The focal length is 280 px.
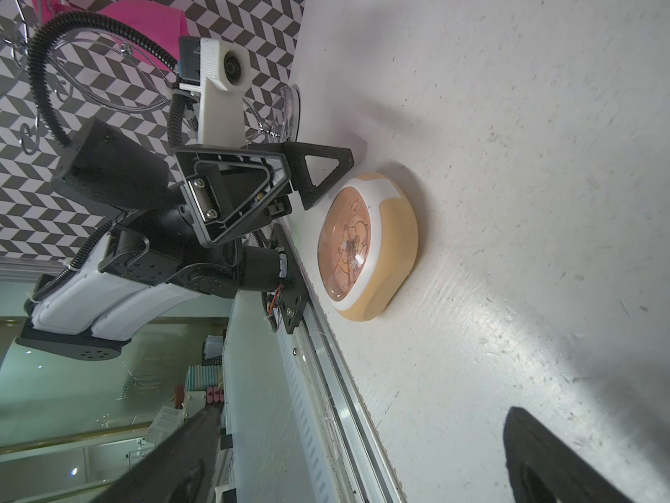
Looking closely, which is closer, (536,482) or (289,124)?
(536,482)

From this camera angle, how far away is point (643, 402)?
0.305 feet

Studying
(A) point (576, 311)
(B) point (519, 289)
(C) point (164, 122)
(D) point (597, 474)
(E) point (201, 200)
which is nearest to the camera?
(D) point (597, 474)

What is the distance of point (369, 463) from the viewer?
0.720 ft

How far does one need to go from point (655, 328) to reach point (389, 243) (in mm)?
121

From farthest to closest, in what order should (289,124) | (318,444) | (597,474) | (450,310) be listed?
(289,124), (318,444), (450,310), (597,474)

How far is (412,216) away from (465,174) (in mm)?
41

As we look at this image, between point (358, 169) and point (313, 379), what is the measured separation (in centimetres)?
21.7

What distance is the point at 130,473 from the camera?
6.5 cm

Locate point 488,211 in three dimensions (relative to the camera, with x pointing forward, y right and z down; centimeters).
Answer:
(15.1, 8.3, -2.0)

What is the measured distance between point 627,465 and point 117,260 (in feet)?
1.208

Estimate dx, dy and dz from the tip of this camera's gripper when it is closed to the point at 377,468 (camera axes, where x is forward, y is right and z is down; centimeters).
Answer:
(11.9, 2.5, 10.3)

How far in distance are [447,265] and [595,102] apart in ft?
0.309

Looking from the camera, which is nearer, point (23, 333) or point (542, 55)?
point (542, 55)

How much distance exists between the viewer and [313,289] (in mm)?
333

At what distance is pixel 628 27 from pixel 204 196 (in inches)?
9.32

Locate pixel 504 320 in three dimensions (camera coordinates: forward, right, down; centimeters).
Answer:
(13.8, 8.5, 3.2)

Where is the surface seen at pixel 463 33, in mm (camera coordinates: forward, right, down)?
(177, 80, -127)

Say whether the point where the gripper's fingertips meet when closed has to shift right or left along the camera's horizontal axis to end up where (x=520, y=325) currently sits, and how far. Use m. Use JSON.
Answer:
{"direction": "right", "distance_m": 0.081}

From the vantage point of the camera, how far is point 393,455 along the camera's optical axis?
7.77 inches

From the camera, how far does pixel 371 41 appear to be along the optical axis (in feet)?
0.884

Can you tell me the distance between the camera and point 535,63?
13.6cm

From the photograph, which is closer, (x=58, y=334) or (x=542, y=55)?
(x=542, y=55)

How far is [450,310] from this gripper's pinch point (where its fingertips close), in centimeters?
9.8

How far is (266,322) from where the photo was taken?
0.471 m

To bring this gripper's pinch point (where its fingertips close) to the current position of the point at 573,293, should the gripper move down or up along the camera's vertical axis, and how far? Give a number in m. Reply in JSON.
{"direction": "up", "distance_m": 0.038}

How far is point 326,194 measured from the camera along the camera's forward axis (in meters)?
0.322
